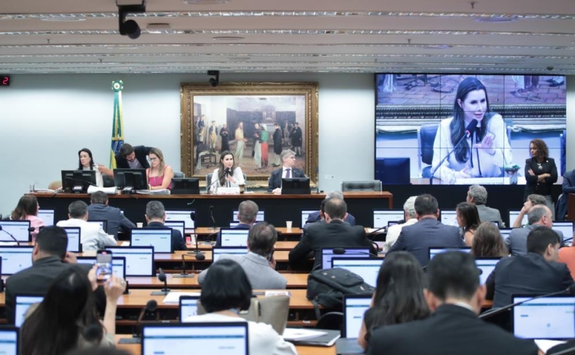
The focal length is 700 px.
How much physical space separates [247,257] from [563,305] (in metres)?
2.12

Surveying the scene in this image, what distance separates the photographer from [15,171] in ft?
53.7

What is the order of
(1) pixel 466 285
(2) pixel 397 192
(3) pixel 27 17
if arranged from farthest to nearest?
(2) pixel 397 192 → (3) pixel 27 17 → (1) pixel 466 285

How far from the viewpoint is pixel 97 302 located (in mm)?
4176

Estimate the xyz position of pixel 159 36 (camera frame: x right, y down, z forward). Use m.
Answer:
(-2.00, -2.20, 10.99)

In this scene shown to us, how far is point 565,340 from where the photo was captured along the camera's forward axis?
4.15 m

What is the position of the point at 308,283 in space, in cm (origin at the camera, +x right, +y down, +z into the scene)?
(16, 78, 518)

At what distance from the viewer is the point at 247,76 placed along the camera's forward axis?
15961 mm

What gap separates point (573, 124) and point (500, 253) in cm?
1240

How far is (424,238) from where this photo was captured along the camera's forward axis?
20.6 ft

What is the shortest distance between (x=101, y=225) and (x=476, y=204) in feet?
14.5

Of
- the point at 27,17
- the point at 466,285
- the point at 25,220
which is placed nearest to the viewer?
the point at 466,285

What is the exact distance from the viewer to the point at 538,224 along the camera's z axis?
267 inches

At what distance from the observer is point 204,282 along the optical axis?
3.28 m

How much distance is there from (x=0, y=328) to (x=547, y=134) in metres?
14.8

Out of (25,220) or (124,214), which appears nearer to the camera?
(25,220)

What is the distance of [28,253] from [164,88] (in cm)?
1033

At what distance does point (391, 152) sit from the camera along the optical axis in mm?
15688

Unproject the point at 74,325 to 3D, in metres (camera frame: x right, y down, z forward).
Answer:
(-0.87, 0.60, 2.88)

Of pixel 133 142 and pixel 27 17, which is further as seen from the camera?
pixel 133 142

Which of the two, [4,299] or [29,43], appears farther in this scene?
[29,43]

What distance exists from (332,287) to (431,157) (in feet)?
36.9

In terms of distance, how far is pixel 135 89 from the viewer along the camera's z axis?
16125mm
